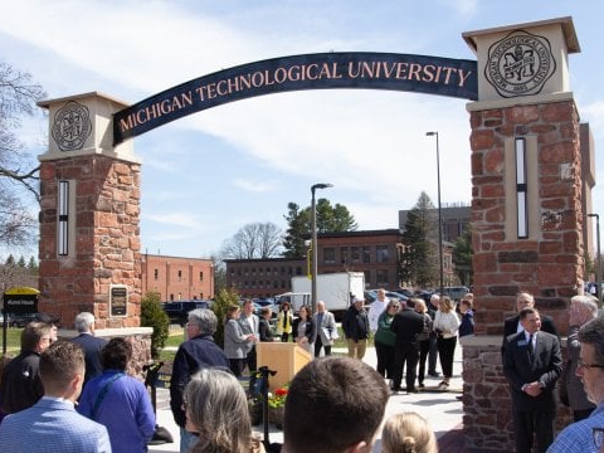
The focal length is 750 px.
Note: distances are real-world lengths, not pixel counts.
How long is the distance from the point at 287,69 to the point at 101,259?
3.98m

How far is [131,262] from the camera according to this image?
12.0m

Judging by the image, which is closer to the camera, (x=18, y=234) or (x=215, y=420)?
(x=215, y=420)

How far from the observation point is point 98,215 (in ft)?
36.9

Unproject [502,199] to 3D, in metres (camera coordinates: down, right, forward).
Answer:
(-0.31, 2.26, 8.58)

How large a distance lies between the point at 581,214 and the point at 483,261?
1332 millimetres

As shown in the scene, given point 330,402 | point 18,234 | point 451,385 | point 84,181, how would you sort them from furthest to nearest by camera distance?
point 18,234 → point 451,385 → point 84,181 → point 330,402

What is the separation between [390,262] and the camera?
254ft

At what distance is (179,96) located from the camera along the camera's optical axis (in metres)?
11.2

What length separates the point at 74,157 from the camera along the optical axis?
11415 mm

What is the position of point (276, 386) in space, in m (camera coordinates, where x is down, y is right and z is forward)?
(2.50, -0.40, 11.70)

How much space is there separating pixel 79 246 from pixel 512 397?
6870mm

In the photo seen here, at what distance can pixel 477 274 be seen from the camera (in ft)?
28.4

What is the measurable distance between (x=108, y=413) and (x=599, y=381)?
291cm

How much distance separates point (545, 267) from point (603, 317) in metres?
5.05

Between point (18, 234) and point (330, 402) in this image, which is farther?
point (18, 234)

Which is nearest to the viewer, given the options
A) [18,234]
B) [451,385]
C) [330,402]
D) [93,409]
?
[330,402]

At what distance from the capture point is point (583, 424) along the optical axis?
3047 millimetres

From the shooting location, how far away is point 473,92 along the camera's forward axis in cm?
894

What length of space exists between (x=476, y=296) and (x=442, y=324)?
542 centimetres

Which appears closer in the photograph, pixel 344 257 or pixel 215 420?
pixel 215 420

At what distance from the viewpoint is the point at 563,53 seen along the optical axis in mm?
8420

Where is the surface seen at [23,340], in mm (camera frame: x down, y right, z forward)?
(894, -2188, 5833)
